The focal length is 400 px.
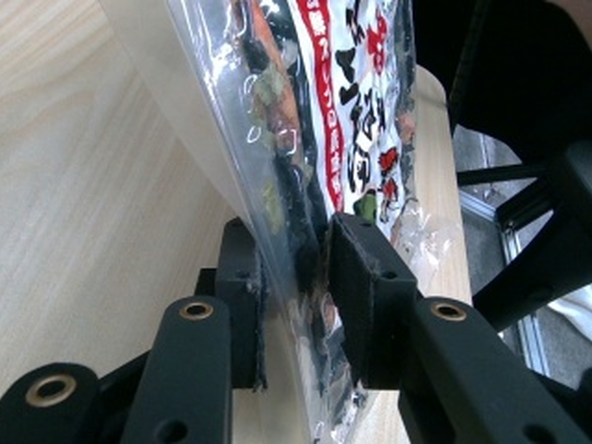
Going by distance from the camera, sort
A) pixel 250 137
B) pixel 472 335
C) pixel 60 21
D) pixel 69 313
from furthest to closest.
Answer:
pixel 60 21, pixel 69 313, pixel 250 137, pixel 472 335

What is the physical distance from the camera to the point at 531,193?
1354 mm

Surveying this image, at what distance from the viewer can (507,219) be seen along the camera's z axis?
1.428 meters

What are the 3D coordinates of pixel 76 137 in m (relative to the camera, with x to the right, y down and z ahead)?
(-0.102, -0.039, 0.178)

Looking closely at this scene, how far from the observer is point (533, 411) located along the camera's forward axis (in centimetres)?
5.1

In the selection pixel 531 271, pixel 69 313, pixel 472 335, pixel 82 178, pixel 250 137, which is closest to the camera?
pixel 472 335

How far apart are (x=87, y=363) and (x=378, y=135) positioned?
5.47 inches

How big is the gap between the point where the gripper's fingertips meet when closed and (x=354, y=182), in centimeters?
4.4

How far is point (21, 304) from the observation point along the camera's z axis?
5.24 inches

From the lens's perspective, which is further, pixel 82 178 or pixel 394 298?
pixel 82 178

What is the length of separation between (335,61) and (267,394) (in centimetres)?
11.8

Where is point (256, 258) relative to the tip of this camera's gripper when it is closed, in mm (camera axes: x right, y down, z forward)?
(-9, 0, -26)

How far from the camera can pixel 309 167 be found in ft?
0.345

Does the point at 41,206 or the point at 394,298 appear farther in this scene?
the point at 41,206

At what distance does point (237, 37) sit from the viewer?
0.265 feet

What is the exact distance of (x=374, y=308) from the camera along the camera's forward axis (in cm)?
7.7

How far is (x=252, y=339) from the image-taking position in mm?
78

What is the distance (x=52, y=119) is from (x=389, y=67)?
5.99 inches

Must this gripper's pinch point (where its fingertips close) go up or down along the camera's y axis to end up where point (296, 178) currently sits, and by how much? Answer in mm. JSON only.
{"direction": "up", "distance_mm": 18}

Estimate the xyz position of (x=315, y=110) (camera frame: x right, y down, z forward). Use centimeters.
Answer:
(0.5, -2.9, 10.5)

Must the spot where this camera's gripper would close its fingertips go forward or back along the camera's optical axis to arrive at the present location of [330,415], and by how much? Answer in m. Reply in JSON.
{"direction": "forward", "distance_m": 0.029}

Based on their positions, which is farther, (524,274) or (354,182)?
(524,274)

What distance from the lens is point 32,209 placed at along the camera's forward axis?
15.2 cm

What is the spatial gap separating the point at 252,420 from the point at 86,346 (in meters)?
0.065

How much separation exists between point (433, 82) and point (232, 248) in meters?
0.345

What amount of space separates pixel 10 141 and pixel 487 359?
19.0cm

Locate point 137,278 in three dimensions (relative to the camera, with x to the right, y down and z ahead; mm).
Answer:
(-64, 23, 157)
